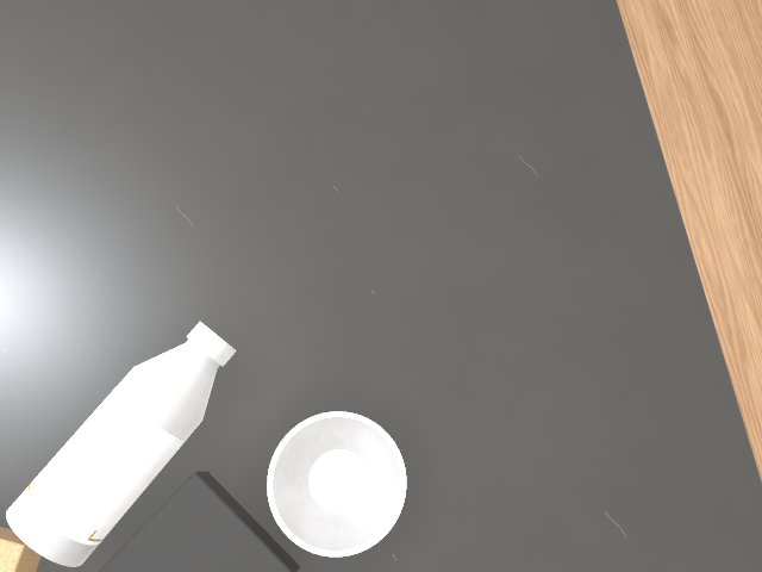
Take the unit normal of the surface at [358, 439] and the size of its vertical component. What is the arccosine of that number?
55 degrees

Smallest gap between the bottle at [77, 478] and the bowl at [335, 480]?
5.1 centimeters

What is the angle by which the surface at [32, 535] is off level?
4 degrees

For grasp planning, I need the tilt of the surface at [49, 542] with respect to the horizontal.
25 degrees

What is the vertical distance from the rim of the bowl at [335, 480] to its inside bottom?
3.0 centimeters

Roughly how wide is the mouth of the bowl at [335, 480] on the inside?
7.7 centimeters

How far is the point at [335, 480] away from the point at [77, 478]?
15.2 centimeters

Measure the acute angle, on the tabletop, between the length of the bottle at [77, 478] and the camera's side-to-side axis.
52 degrees

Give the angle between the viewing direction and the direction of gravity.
15 degrees

